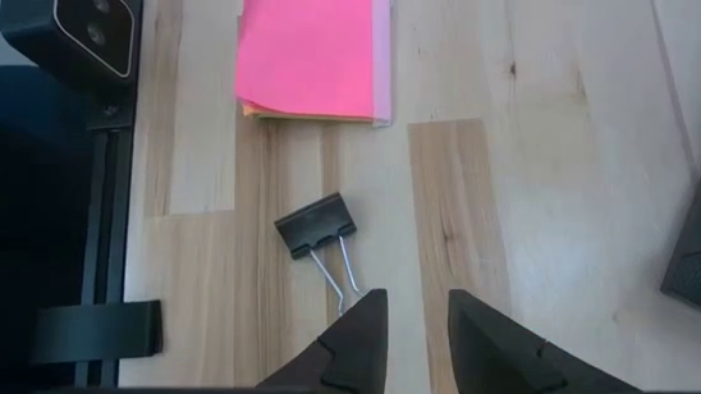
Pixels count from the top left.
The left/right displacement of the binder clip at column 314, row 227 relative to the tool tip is four centimetres to the left.
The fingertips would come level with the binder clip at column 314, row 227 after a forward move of eight centimetres.
